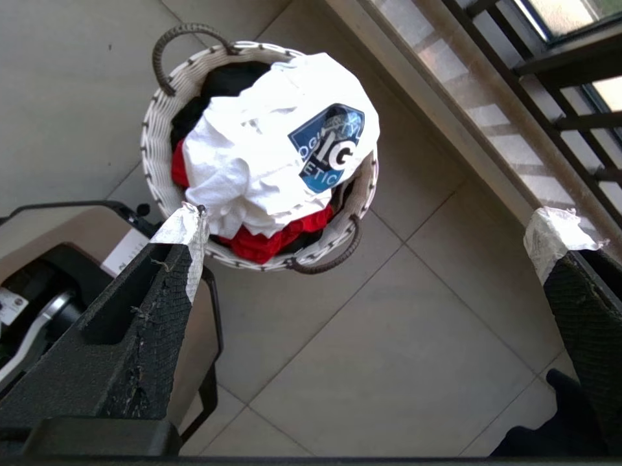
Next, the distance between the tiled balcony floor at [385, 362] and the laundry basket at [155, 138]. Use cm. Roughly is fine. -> 89
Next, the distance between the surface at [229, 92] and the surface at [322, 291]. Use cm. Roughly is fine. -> 64
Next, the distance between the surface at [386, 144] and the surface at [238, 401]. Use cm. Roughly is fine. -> 86
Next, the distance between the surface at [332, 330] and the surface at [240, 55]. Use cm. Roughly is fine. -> 79
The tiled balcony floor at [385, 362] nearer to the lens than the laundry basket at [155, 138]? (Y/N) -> N
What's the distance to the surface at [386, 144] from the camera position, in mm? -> 1092
